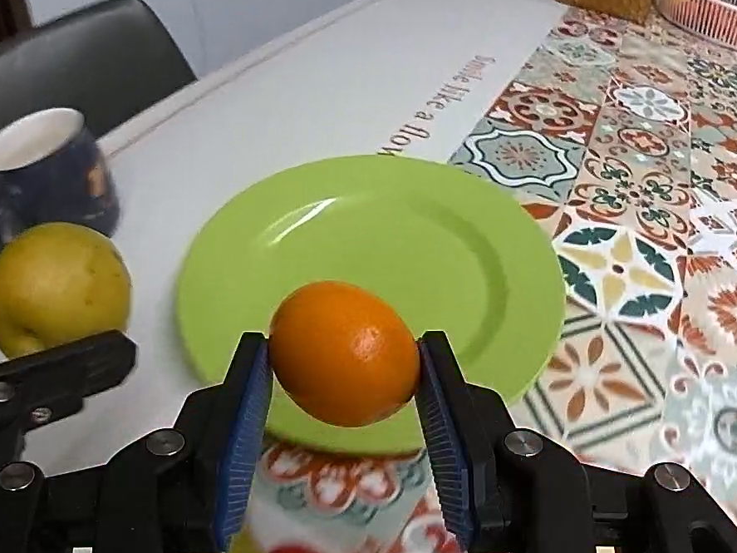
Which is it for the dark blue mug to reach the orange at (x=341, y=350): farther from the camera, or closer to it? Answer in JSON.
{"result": "closer"}
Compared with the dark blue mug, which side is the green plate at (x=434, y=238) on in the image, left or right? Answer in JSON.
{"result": "right"}
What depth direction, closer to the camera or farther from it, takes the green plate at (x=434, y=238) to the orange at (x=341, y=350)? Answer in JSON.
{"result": "closer"}
